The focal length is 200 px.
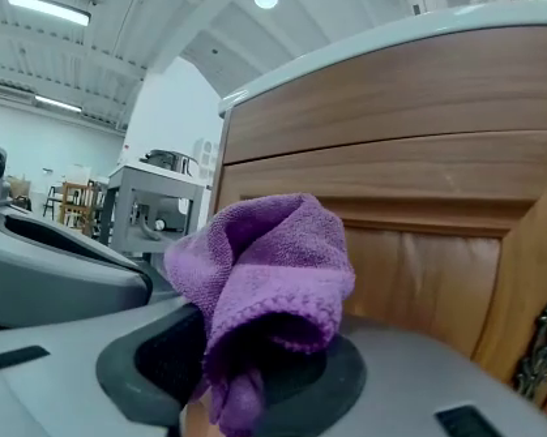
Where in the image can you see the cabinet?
(440, 281)

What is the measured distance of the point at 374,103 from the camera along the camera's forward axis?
4.47 inches

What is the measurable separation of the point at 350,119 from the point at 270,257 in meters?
0.106

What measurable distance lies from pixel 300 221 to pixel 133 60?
407.9cm

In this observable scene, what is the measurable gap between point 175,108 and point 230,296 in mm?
3945

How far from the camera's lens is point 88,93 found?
2.683 m

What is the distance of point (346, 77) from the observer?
0.125m

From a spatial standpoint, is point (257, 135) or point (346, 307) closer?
point (346, 307)

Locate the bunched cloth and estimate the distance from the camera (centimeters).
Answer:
[269,273], 7.9 centimeters

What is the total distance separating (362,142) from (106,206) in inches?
58.57

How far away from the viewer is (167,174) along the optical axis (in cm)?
77.6

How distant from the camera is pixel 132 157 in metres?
2.360

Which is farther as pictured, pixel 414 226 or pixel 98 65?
pixel 98 65

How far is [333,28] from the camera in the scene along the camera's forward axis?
3380 millimetres

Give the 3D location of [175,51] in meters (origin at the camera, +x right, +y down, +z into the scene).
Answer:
(-1.237, -2.278, 1.898)

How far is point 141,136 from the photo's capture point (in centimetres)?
244.7

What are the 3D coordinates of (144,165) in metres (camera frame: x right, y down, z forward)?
(-0.537, -0.221, 0.691)

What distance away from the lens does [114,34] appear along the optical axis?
152.6 centimetres

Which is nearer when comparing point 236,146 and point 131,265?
point 131,265
